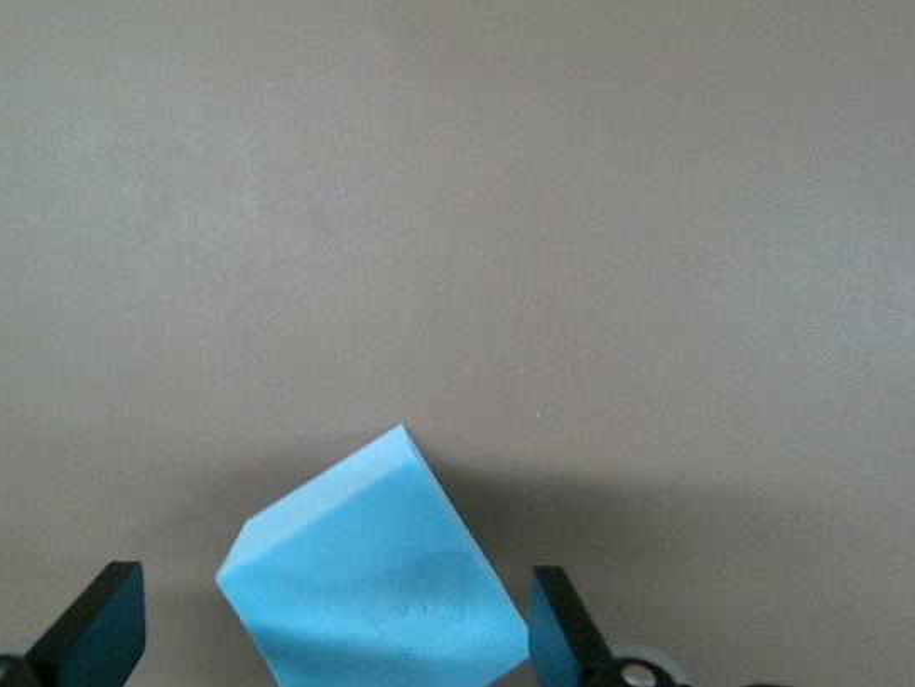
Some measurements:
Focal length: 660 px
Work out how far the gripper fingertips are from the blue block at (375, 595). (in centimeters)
1.2 cm
